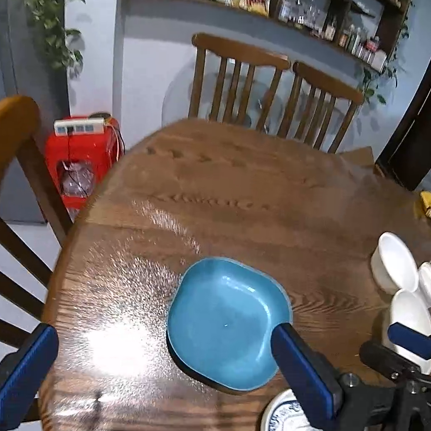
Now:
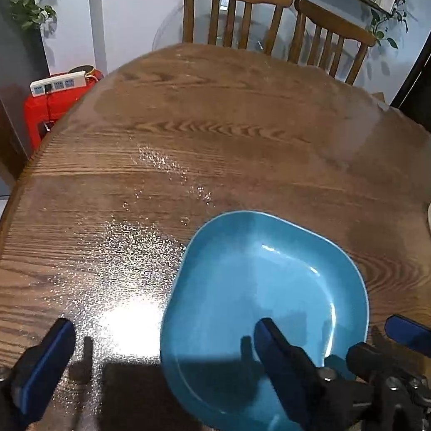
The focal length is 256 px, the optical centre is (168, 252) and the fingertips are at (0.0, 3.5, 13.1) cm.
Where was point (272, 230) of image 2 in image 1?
[233, 270]
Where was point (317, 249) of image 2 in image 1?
[261, 283]
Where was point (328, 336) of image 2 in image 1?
[263, 338]
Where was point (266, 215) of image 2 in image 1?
[230, 261]
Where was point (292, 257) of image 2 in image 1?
[245, 287]
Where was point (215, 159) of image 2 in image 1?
[206, 223]
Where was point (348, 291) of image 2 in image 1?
[280, 309]
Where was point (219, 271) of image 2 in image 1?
[200, 293]
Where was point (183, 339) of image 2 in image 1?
[178, 333]
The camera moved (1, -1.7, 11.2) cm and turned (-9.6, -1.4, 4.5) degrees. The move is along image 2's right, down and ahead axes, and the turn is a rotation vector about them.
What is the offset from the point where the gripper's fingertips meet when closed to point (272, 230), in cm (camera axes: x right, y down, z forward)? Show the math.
In image 1: (233, 270)
Lens distortion: too large to triangulate
Depth ~ 15.5 cm
Right of the camera ~ 6.7 cm
Down from the camera ~ -1.4 cm
Offset = (right, down, depth) - fingertips = (6.7, -1.4, 15.5) - (0.0, 3.5, 13.1) = (6.7, -4.9, 2.4) cm
Would the fingertips close on that exact spot? no
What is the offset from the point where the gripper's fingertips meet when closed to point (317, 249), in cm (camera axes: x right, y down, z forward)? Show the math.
In image 1: (261, 283)
Lens distortion: too large to triangulate
Depth ~ 14.8 cm
Right of the camera ~ 9.8 cm
Down from the camera ~ -0.2 cm
Offset = (right, down, depth) - fingertips = (9.8, -0.2, 14.8) - (0.0, 3.5, 13.1) = (9.8, -3.7, 1.7) cm
Would the fingertips close on that exact spot? no
